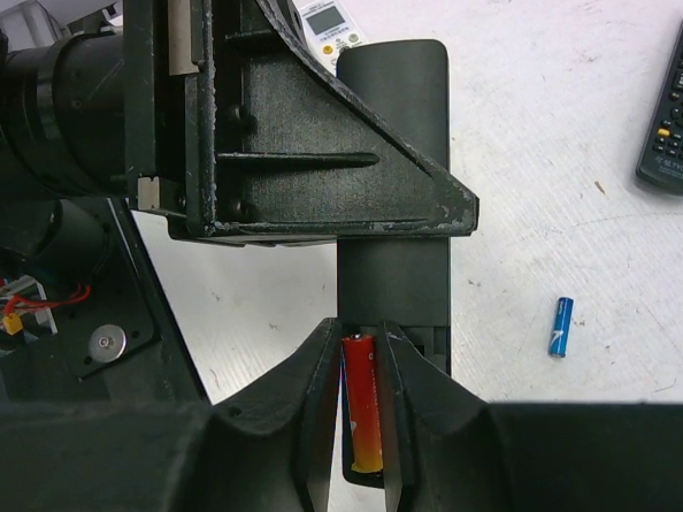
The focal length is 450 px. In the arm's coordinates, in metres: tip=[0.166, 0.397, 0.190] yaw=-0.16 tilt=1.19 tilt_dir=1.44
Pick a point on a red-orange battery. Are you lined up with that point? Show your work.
Red-orange battery: at (359, 348)
Going straight down, the gripper lands at: (356, 332)
Offset right in the image ≈ 0.002 m
Offset up in the image ≈ -0.008 m
Image right, in the arm's axes = (cos(yaw), sin(yaw)) = (cos(-0.16), sin(-0.16)) = (0.987, -0.159)
Image up, in the arm's axes = (-sin(yaw), cos(yaw)) = (0.159, 0.987)
Move = offset right × image right + offset up × image up = 0.002 × (0.987, -0.159) + (-0.008) × (0.159, 0.987) = (0.001, -0.008) m
Goal = tip + move = (0.166, 0.397) + (0.001, -0.008) = (0.167, 0.389) m
Distance to move = √(0.001² + (-0.008)²) = 0.008 m
Lined up (within 0.02 m)? 0.008 < 0.02, so yes
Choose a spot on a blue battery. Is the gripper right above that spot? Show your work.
Blue battery: at (558, 344)
Going straight down, the gripper lands at: (356, 332)
Offset right in the image ≈ 0.126 m
Offset up in the image ≈ 0.024 m, ignoring height (the point only appears below the landing spot because of the viewpoint)
Image right, in the arm's axes = (cos(yaw), sin(yaw)) = (cos(-0.16), sin(-0.16)) = (0.987, -0.159)
Image up, in the arm's axes = (-sin(yaw), cos(yaw)) = (0.159, 0.987)
Move = offset right × image right + offset up × image up = 0.126 × (0.987, -0.159) + 0.024 × (0.159, 0.987) = (0.128, 0.004) m
Goal = tip + move = (0.166, 0.397) + (0.128, 0.004) = (0.294, 0.401) m
Distance to move = √(0.128² + 0.004²) = 0.128 m
Lined up (within 0.02 m)? 0.128 ≥ 0.02, so no
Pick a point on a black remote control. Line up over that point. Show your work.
Black remote control: at (681, 138)
Going straight down, the gripper lands at: (356, 332)
Offset right in the image ≈ 0.232 m
Offset up in the image ≈ 0.177 m
Image right, in the arm's axes = (cos(yaw), sin(yaw)) = (cos(-0.16), sin(-0.16)) = (0.987, -0.159)
Image up, in the arm's axes = (-sin(yaw), cos(yaw)) = (0.159, 0.987)
Move = offset right × image right + offset up × image up = 0.232 × (0.987, -0.159) + 0.177 × (0.159, 0.987) = (0.257, 0.138) m
Goal = tip + move = (0.166, 0.397) + (0.257, 0.138) = (0.423, 0.535) m
Distance to move = √(0.257² + 0.138²) = 0.292 m
Lined up before moving (within 0.02 m)? 0.292 ≥ 0.02, so no
